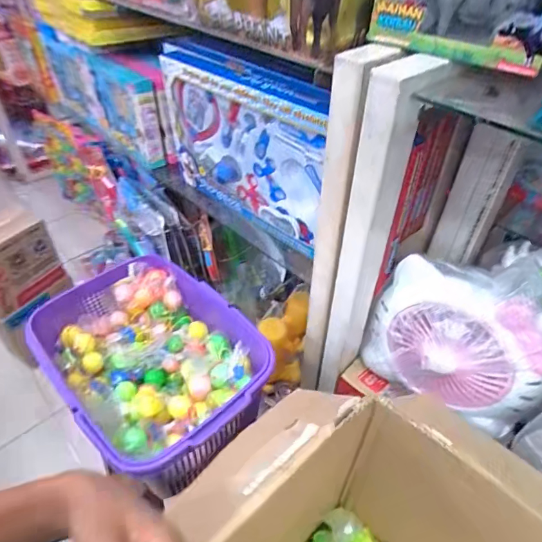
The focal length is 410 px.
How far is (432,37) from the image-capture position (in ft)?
1.479

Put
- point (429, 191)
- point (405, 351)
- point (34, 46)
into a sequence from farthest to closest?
1. point (34, 46)
2. point (429, 191)
3. point (405, 351)

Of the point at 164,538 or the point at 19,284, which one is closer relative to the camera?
the point at 164,538

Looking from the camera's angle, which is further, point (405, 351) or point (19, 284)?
point (19, 284)

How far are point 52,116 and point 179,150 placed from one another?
78.6cm

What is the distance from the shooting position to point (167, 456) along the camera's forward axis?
544 millimetres

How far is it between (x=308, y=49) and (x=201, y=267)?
786 mm

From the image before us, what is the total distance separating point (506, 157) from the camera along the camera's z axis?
2.131ft

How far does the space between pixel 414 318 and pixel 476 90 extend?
321mm

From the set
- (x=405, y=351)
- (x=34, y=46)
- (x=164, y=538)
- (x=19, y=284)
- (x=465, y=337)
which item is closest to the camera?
(x=164, y=538)

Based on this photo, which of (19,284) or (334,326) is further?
(19,284)

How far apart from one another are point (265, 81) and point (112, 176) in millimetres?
806

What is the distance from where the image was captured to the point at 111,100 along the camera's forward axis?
100.6 cm

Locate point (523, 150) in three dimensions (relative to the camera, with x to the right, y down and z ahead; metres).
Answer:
(0.470, -0.224, 0.765)

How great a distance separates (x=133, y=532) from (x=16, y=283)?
1.471 m

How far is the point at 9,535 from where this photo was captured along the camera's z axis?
0.303 m

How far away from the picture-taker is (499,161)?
65.8cm

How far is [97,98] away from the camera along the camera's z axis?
3.574ft

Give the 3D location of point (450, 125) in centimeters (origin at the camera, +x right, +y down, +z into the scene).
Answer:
(28.7, -23.1, 65.4)

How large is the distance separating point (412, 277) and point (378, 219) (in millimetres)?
127

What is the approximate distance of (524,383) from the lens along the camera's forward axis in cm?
56.2

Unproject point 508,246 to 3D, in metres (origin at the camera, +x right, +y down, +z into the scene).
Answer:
(0.432, -0.045, 0.744)

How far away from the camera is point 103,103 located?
1067mm
